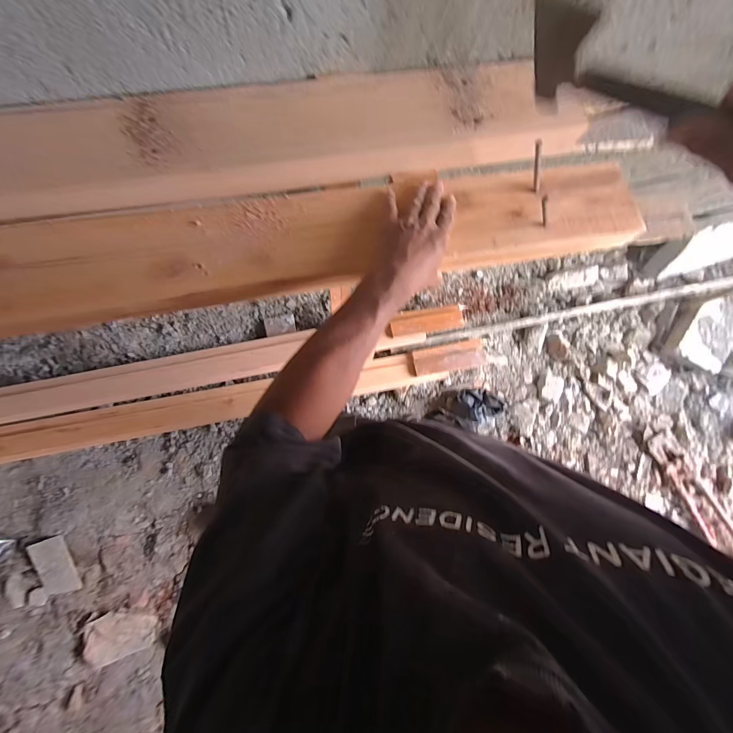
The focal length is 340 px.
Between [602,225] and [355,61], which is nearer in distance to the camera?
[355,61]

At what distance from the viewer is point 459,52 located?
0.423 meters

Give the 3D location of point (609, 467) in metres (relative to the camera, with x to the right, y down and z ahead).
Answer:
(0.949, 0.395, 1.339)

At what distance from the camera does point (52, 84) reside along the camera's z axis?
371 millimetres

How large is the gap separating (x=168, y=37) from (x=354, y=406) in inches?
41.88

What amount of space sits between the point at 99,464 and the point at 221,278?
1187mm

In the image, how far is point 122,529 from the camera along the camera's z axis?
1.204 meters

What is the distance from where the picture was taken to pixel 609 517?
226 mm

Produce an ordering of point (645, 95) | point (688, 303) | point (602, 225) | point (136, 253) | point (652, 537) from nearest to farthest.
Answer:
point (652, 537)
point (645, 95)
point (136, 253)
point (602, 225)
point (688, 303)

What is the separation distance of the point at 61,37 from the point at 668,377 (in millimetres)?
1877

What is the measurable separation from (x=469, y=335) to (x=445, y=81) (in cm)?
94.9

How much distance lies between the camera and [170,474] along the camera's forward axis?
4.005 ft

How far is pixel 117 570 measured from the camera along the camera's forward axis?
120.0 centimetres

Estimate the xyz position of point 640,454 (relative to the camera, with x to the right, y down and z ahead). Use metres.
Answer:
(1.071, 0.343, 1.342)

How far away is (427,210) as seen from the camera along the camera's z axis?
1.325 feet

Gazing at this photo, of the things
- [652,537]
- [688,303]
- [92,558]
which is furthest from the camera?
[688,303]

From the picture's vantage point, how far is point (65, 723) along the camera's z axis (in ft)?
3.853

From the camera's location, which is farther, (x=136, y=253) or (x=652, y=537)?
(x=136, y=253)

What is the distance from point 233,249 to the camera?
0.393 meters

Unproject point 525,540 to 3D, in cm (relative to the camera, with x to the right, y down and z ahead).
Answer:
(10.2, 11.1, 22.0)

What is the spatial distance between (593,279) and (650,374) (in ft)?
1.478

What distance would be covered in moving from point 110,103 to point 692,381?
1908 mm

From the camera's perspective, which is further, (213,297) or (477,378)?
(477,378)
